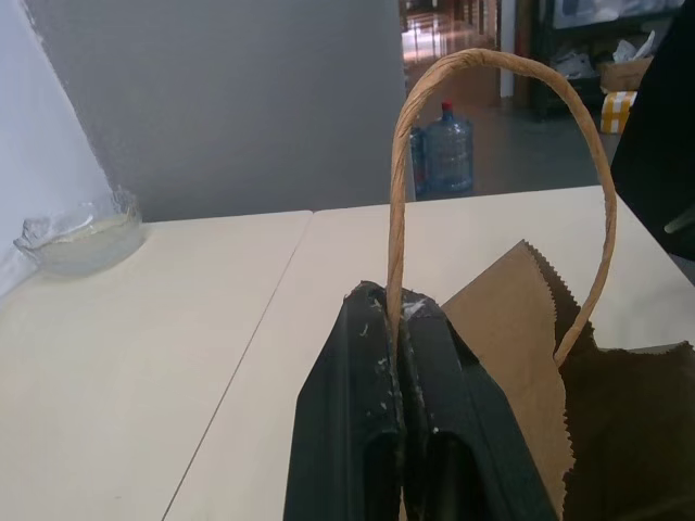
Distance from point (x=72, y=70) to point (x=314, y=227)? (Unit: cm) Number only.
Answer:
45.9
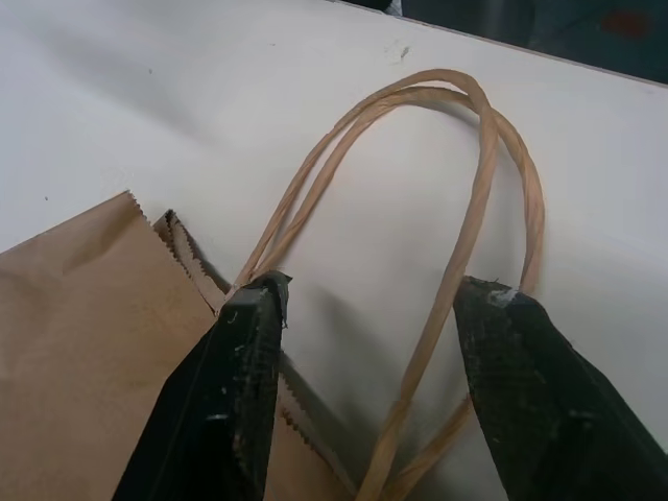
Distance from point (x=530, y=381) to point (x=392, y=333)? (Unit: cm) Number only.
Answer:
5.2
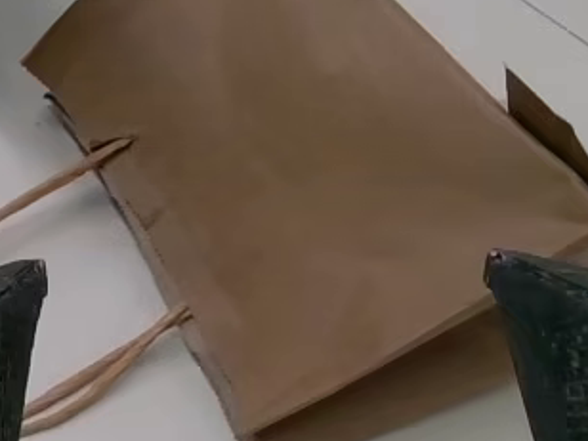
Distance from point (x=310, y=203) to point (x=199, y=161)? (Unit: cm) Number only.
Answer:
5.4
